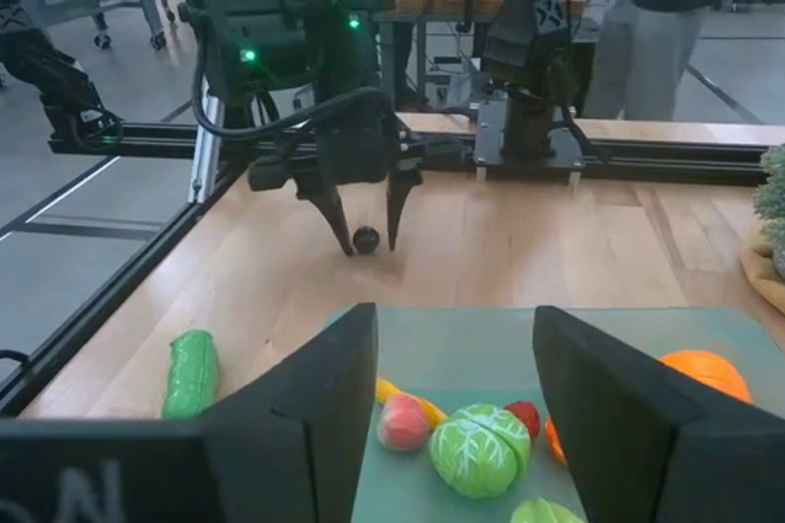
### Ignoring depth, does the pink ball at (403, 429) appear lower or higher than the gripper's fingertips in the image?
Lower.

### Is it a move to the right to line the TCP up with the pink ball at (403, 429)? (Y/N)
N.

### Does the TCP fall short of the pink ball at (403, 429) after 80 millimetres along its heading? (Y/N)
Y.

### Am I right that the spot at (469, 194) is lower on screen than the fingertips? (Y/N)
N.

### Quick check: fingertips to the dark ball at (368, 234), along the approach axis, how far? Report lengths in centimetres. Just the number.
32.4

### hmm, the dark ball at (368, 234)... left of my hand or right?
left

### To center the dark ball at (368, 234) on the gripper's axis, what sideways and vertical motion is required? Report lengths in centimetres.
5.0 left, 7.9 down

